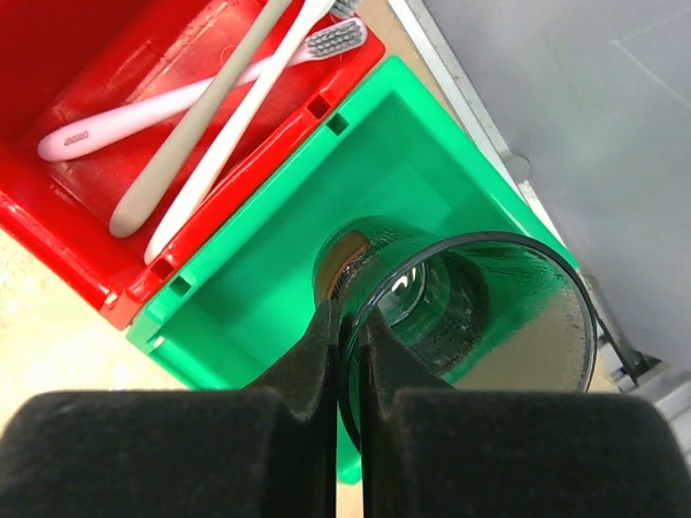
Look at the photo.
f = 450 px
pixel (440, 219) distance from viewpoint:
26.3 cm
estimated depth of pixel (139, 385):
26.8 cm
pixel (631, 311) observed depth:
29.3 cm
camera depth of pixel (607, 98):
20.0 cm
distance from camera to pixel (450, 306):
18.8 cm
